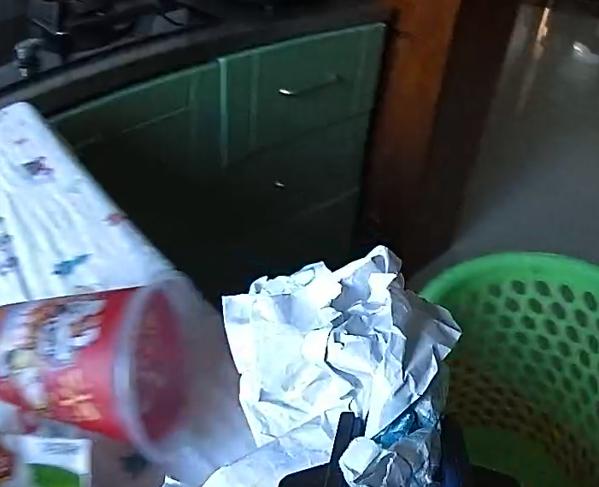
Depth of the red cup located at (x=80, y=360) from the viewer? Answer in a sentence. From where the picture was taken, the red cup located at (x=80, y=360) is about 21.6 centimeters away.
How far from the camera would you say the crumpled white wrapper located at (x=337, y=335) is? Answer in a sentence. The crumpled white wrapper located at (x=337, y=335) is at a depth of 11.6 centimeters.
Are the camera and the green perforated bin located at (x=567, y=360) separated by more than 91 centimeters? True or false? False
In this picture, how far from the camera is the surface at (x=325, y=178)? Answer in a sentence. Seen from the camera, the surface at (x=325, y=178) lies at a depth of 118.2 centimeters.
